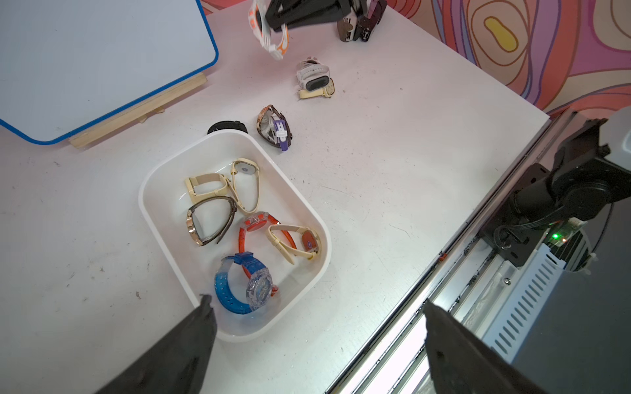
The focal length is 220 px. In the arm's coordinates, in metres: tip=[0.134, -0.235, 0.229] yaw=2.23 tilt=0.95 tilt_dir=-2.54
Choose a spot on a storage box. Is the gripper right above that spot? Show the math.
Storage box: pixel (163, 194)
Going straight down, the gripper lands at: (303, 316)
Offset right in the picture ≈ -0.199 m
Offset up in the picture ≈ 0.142 m
Picture right, in the arm's axes = (cos(yaw), sin(yaw)) = (cos(2.23), sin(2.23)) = (-0.612, 0.790)
Picture up, in the arm's axes = (-sin(yaw), cos(yaw)) = (-0.790, -0.612)
Move = offset right · picture right + offset up · picture up = -0.199 · (-0.612, 0.790) + 0.142 · (-0.790, -0.612) = (0.010, -0.244) m
Goal = tip + move = (0.134, -0.235) + (0.010, -0.244) = (0.144, -0.479) m
Length of the move = √(0.010² + (-0.244)²) = 0.244 m
Lined up (within 0.02 m)? 0.244 ≥ 0.02, so no
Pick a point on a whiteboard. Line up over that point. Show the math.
Whiteboard: pixel (85, 61)
Going straight down, the gripper lands at: (303, 316)
Offset right in the picture ≈ -0.302 m
Offset up in the picture ≈ 0.286 m
Picture right, in the arm's axes = (cos(yaw), sin(yaw)) = (cos(2.23), sin(2.23)) = (-0.612, 0.790)
Picture up, in the arm's axes = (-sin(yaw), cos(yaw)) = (-0.790, -0.612)
Move = offset right · picture right + offset up · picture up = -0.302 · (-0.612, 0.790) + 0.286 · (-0.790, -0.612) = (-0.041, -0.414) m
Goal = tip + move = (0.134, -0.235) + (-0.041, -0.414) = (0.093, -0.649) m
Length of the move = √((-0.041)² + (-0.414)²) = 0.416 m
Already lined up (within 0.02 m)? 0.416 ≥ 0.02, so no
